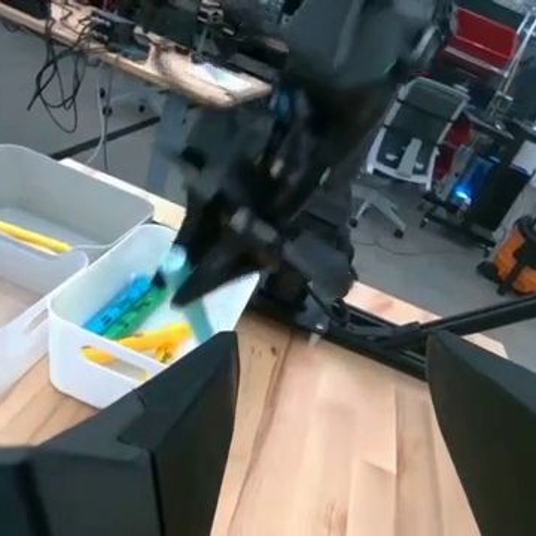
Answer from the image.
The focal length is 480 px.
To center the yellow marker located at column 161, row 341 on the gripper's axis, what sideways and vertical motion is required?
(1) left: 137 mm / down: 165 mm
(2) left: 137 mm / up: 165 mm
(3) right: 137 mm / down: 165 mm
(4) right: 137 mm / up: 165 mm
(1) left: 137 mm / down: 165 mm
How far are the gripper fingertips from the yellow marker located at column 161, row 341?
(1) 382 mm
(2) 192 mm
(1) 382 mm
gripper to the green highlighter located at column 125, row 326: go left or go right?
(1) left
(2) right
(1) left
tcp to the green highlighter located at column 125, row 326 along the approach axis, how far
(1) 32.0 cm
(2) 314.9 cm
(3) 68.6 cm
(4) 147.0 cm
(1) 32.0 cm
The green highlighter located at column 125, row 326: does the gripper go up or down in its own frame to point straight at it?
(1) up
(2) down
(2) down
